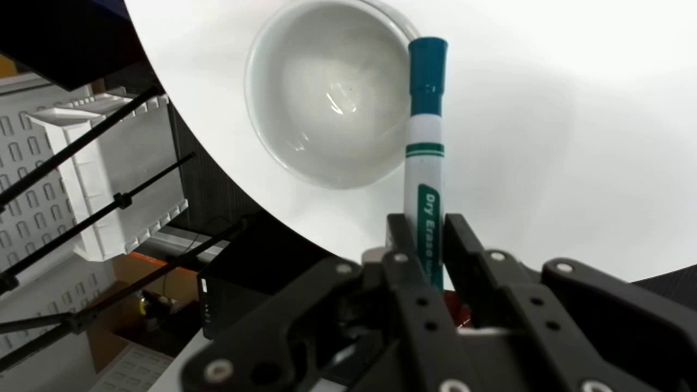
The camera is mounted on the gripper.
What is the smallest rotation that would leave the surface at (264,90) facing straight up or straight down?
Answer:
86 degrees
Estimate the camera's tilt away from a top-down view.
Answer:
32 degrees
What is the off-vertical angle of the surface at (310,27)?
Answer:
8 degrees
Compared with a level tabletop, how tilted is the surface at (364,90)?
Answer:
6 degrees
